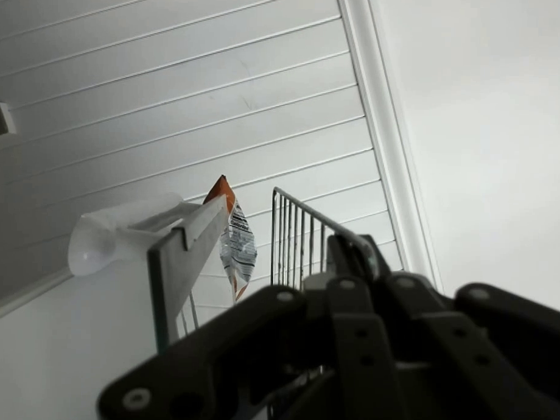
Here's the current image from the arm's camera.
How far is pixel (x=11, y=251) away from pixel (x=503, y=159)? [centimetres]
125.6 centimetres
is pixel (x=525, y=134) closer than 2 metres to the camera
yes
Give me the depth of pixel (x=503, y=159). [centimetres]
116.0 centimetres
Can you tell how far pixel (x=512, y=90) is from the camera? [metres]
1.139 metres
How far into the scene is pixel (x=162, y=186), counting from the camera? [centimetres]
110.2 centimetres
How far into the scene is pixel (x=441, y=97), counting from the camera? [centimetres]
113.1 centimetres
